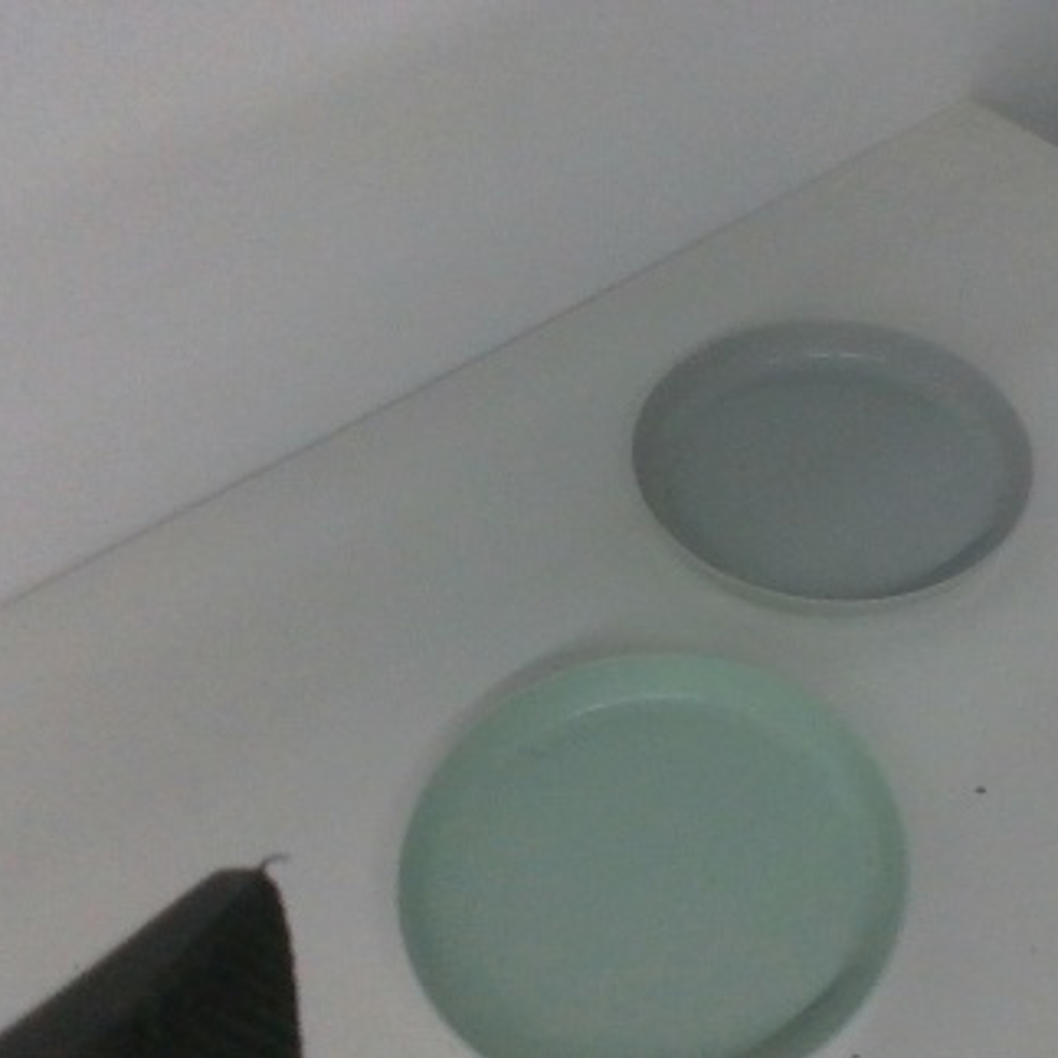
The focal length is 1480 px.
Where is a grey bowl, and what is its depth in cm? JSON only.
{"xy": [830, 456], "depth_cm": 72.8}
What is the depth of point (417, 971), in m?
0.524
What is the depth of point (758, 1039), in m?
0.523
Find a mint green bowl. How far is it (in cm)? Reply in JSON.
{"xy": [646, 872], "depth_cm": 57.1}
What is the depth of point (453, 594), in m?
0.678
